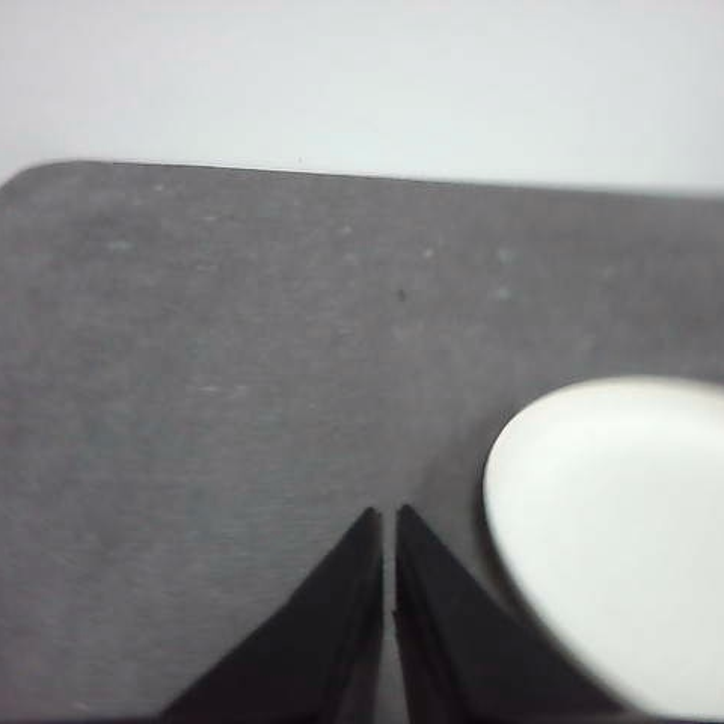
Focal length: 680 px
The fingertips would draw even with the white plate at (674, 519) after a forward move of sixteen centimetres.
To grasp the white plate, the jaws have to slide right.
